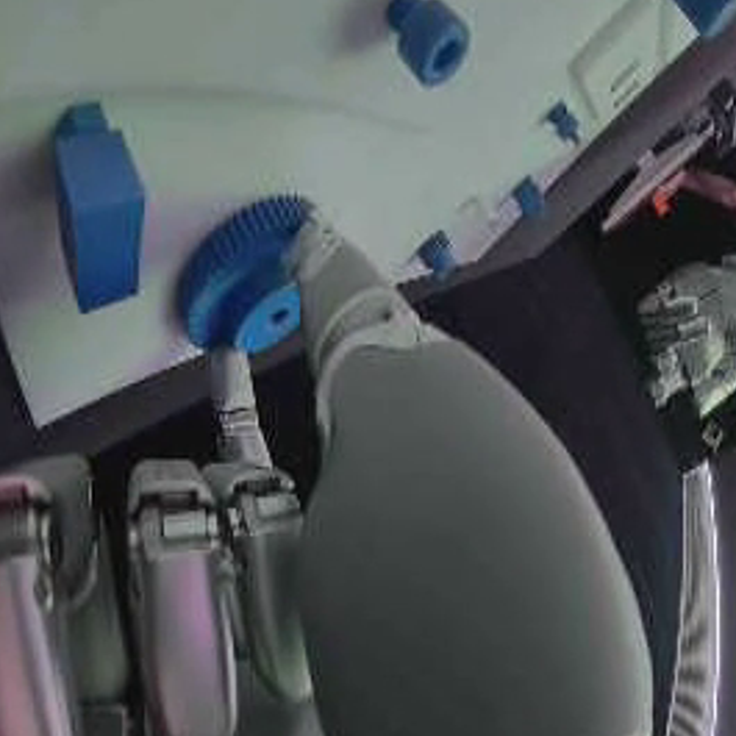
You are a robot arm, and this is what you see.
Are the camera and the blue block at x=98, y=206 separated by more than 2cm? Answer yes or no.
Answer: yes
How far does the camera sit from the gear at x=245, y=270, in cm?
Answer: About 11.3cm from the camera.
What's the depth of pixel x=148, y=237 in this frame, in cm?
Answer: About 8.8cm.
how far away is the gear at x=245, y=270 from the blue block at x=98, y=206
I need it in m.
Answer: 0.068m
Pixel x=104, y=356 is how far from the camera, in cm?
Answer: Maybe 11.2cm.
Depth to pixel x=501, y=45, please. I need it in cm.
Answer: 11.1cm or so.
